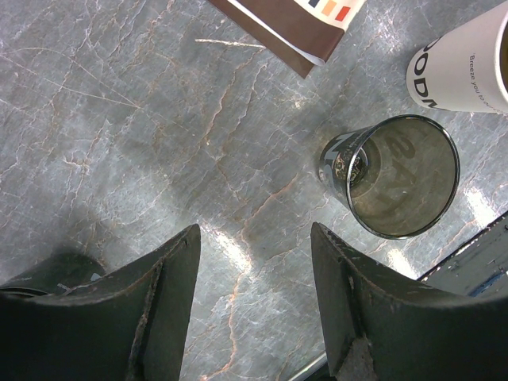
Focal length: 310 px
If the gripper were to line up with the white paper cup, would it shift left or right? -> Right.
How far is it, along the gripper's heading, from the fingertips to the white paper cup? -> 5.3 inches.
